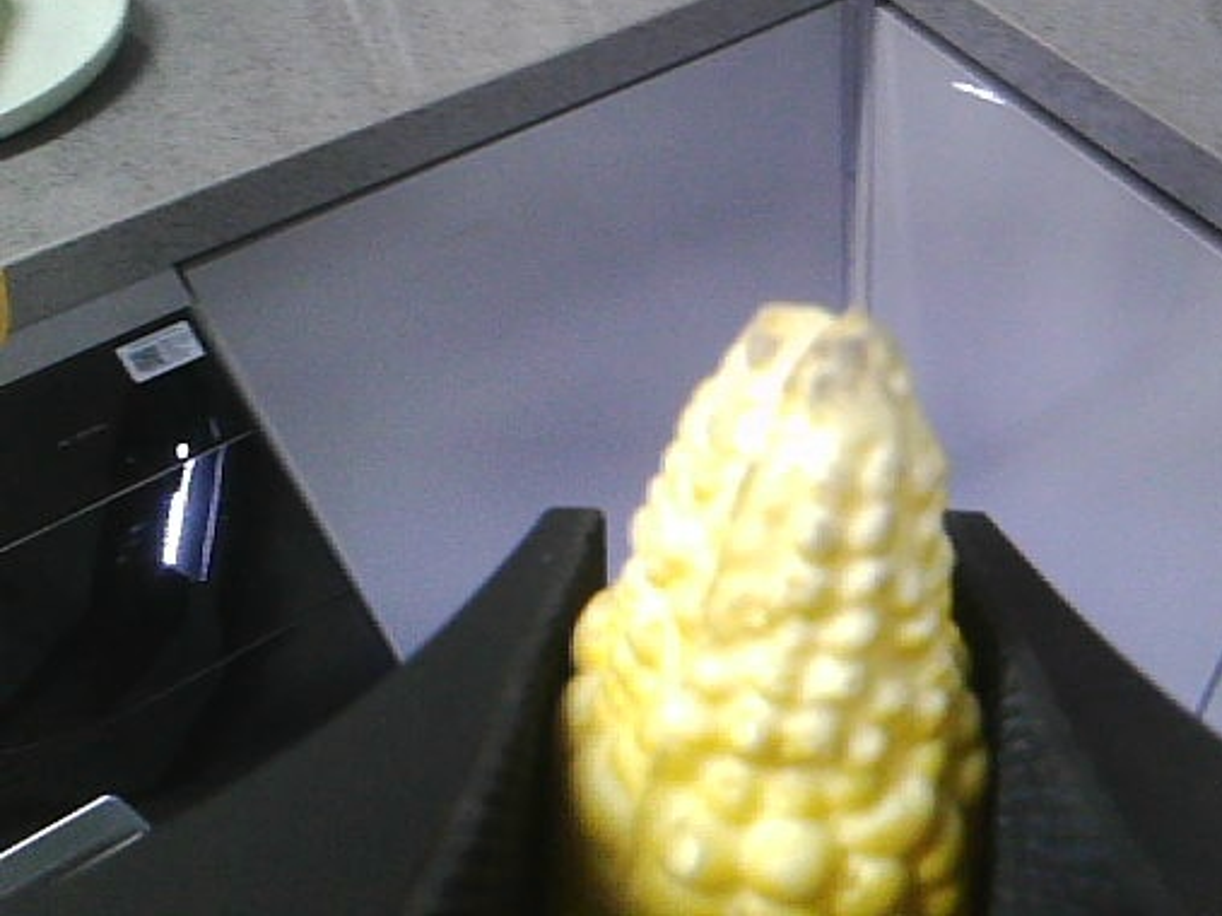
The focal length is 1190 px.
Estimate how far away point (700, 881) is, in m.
0.082
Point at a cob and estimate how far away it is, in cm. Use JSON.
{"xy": [784, 685], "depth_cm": 8.2}
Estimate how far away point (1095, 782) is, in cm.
7.3
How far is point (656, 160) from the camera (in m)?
0.847
